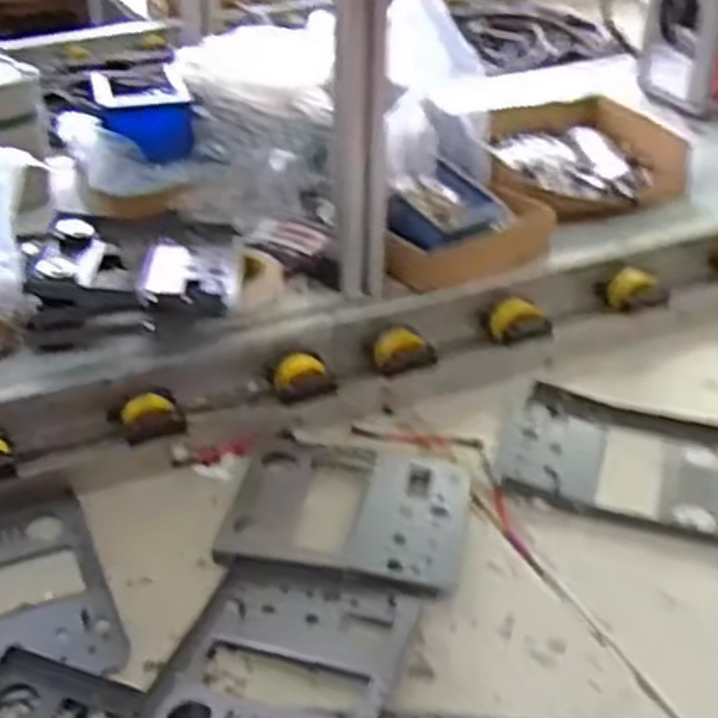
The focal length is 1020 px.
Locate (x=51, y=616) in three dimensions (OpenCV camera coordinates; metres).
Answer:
(-0.226, 0.191, 0.733)

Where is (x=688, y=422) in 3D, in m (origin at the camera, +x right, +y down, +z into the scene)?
(0.290, 0.057, 0.947)

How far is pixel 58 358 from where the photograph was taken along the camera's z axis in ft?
2.960

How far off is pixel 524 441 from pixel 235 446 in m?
0.255

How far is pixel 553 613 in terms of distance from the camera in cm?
75.9

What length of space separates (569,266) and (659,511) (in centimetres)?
32.3

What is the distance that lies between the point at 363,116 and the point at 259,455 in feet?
1.015

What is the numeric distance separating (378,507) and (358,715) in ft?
0.655

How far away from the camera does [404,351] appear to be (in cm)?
95.2

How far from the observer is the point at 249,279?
3.151 feet

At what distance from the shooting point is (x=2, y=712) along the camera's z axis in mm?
665

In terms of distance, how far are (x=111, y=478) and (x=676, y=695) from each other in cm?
45.7

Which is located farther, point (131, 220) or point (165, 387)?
point (131, 220)

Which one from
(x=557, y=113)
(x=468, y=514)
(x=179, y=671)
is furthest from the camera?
(x=557, y=113)

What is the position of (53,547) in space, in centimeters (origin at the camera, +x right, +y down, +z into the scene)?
(-24.3, 15.0, 79.1)

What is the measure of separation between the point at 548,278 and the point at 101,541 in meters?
0.545

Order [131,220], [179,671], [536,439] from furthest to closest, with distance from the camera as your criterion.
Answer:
1. [131,220]
2. [536,439]
3. [179,671]

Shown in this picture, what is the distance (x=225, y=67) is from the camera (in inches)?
46.79

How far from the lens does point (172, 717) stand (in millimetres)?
662

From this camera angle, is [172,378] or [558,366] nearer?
[172,378]

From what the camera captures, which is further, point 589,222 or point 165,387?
point 589,222

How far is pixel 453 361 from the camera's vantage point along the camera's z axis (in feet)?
3.203

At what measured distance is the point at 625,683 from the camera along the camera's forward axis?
70.5cm
